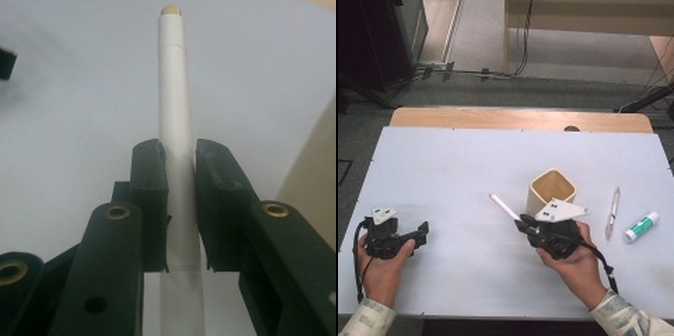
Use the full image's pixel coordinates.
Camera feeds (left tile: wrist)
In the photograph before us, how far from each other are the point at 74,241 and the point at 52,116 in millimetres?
111

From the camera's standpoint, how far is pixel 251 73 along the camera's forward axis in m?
0.28

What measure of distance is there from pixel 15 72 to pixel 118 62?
3.75 inches

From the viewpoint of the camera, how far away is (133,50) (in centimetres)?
29.8

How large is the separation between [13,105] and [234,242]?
0.767ft

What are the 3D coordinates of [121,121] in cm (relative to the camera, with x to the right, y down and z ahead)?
(-3.7, -3.7, 24.1)

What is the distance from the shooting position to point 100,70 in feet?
0.92

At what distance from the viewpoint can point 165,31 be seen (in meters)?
0.13

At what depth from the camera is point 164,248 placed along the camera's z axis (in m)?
0.08

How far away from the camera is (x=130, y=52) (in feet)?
0.97

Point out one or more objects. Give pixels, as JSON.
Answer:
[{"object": "pen", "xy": [175, 126]}]

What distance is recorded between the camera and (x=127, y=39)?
310 millimetres

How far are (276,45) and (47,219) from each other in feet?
0.87

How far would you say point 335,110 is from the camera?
0.11 metres

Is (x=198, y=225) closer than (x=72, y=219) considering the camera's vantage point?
Yes

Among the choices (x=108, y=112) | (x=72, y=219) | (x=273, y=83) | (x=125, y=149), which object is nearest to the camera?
(x=72, y=219)

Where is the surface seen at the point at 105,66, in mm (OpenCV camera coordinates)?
(-59, -95, 283)

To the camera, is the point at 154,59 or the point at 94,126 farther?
the point at 154,59
